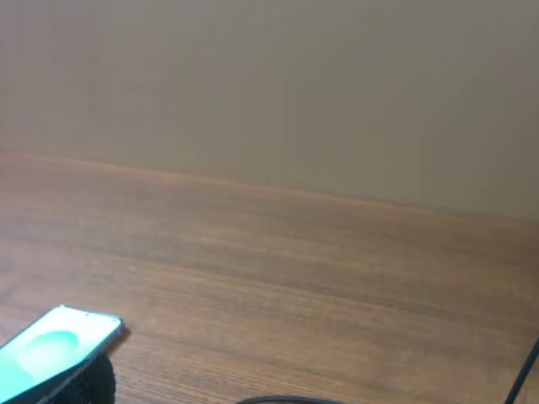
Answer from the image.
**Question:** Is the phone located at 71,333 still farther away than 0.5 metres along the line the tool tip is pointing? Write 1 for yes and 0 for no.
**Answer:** 0

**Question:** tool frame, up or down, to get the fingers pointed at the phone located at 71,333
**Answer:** down

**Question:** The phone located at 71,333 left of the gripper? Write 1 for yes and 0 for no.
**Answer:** 1

